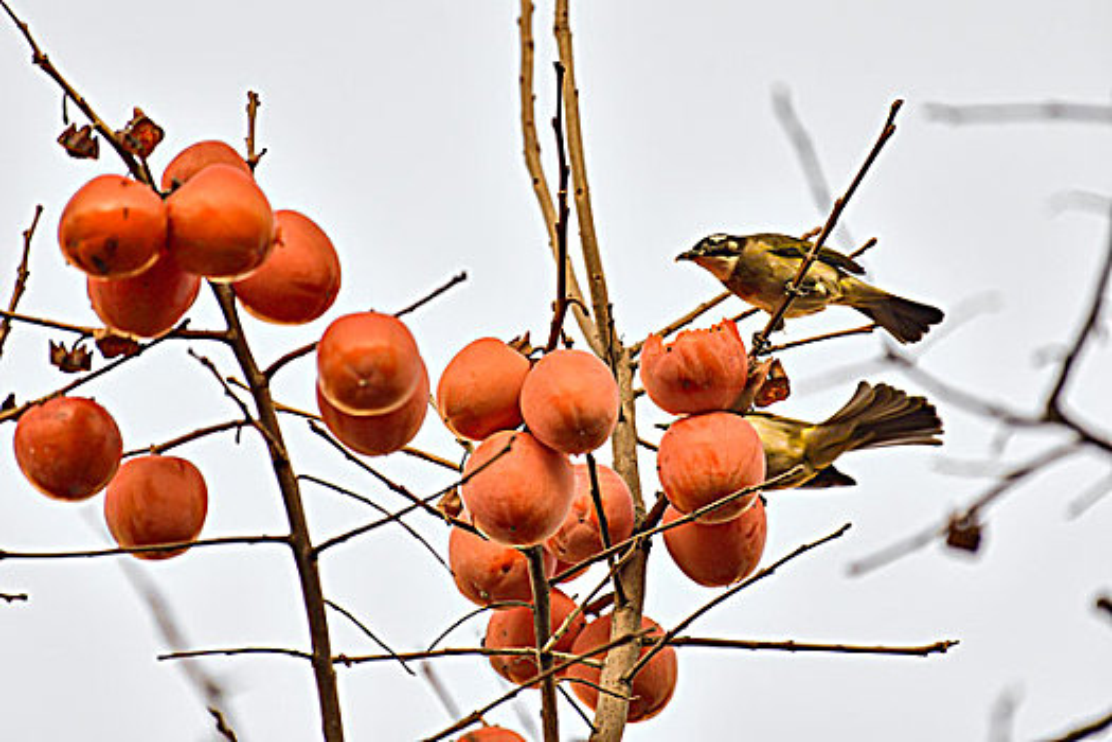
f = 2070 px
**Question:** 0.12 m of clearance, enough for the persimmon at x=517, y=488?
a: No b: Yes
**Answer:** b

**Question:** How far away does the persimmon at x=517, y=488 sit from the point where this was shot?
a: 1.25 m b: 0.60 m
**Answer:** a

